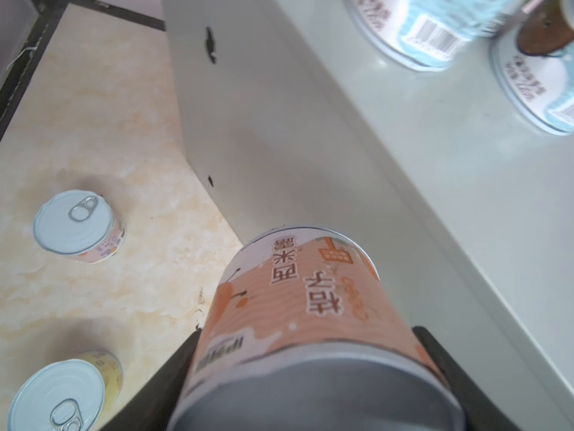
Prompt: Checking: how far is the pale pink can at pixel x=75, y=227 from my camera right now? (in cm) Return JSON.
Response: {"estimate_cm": 32.4}

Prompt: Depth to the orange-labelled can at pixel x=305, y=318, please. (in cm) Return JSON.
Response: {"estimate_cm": 6.2}

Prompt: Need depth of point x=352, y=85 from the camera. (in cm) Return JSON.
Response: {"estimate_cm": 10.8}

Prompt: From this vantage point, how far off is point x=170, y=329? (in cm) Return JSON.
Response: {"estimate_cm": 37.2}

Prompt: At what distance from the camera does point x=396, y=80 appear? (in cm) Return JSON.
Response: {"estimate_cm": 11.7}

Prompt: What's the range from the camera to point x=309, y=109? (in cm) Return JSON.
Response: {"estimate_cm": 12.8}

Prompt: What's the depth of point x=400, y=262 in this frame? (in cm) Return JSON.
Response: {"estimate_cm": 13.3}

